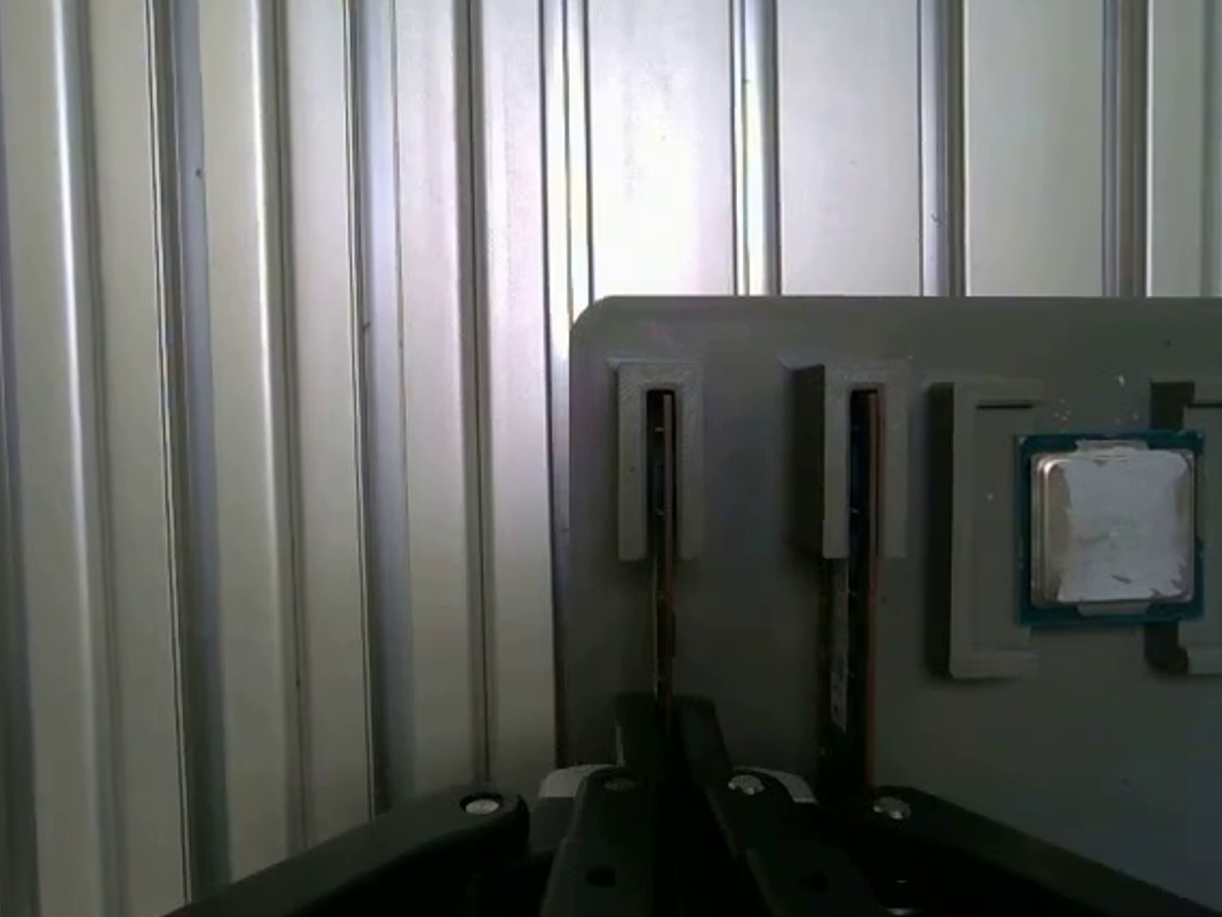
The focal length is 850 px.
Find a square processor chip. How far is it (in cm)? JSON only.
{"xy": [1107, 499], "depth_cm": 15.9}
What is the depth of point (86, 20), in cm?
17.0
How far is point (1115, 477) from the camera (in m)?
0.159
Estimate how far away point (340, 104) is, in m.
0.172
